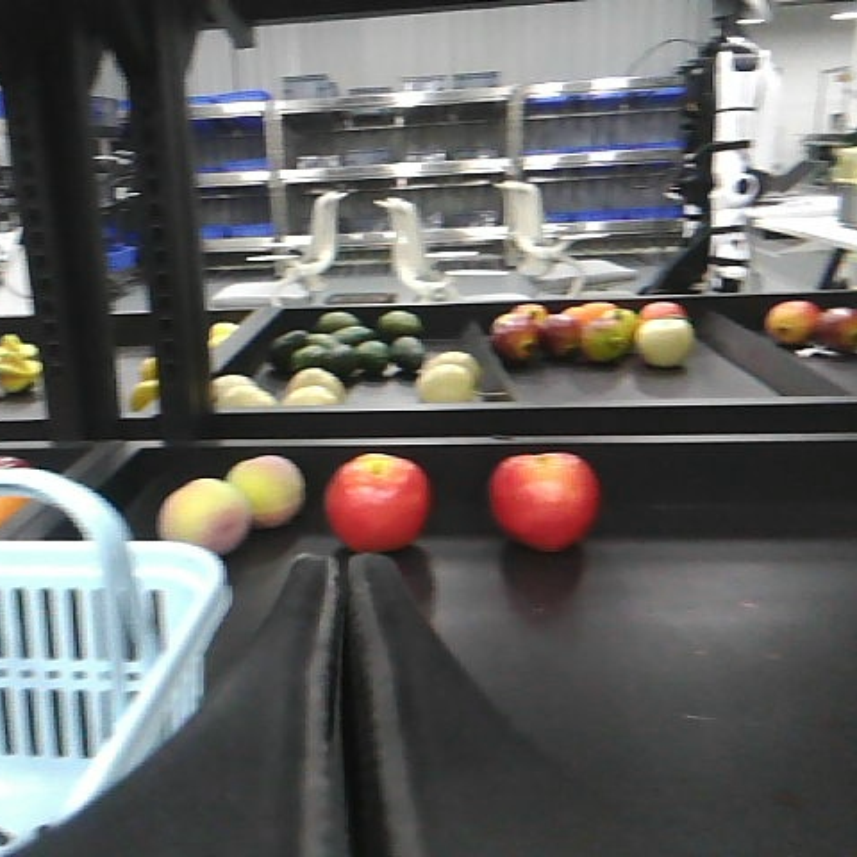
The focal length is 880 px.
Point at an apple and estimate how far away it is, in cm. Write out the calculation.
Position in the image: (663, 340)
Endpoints: (665, 318), (665, 366)
Apparent span = 366 - 318 = 48 px
Physical span: about 7.7 cm
Distance = focal length * physical span / apparent span = 880 * 7.7 / 48 = 141.2 cm
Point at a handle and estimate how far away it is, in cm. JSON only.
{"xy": [97, 518], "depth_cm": 35.3}
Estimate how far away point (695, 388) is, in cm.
130.4
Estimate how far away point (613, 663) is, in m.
0.64
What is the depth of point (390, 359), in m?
1.49
